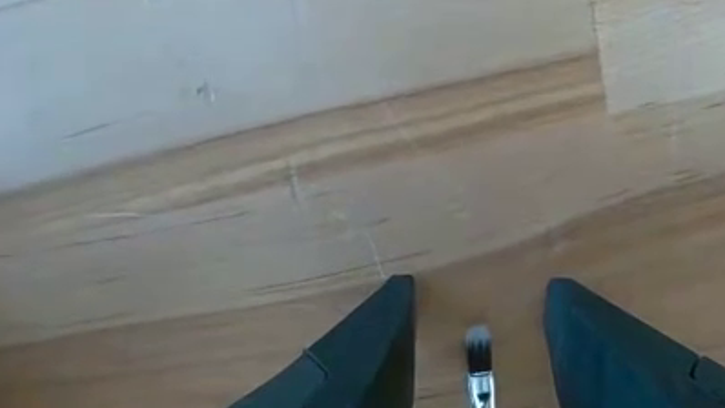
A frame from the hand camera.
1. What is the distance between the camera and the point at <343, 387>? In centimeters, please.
6.5 cm
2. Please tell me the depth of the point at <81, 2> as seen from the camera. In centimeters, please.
9.0 cm
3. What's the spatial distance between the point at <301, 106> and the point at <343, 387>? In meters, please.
0.043 m
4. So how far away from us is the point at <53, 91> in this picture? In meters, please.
0.096 m
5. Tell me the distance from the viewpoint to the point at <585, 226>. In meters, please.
0.090 m
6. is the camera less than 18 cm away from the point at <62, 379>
yep
